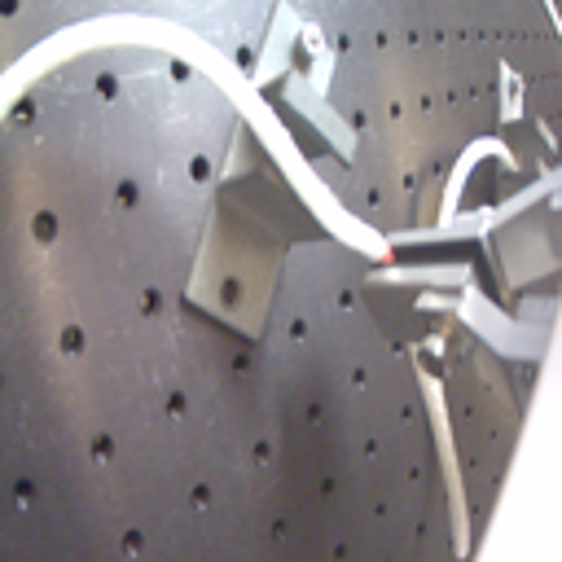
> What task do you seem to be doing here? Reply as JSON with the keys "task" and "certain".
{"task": "handling or routing a white cable through fixtures on a perforated board", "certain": false}
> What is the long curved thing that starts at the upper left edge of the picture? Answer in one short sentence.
It is a white cable.
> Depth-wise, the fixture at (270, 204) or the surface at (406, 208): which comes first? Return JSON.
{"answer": "fixture at (270, 204)"}
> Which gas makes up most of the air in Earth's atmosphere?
Nitrogen
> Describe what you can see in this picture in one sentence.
A dark metal surface dotted with rows of holes has grey brackets fixed to it, with white cables running between them and a bright white shape at the lower right edge.
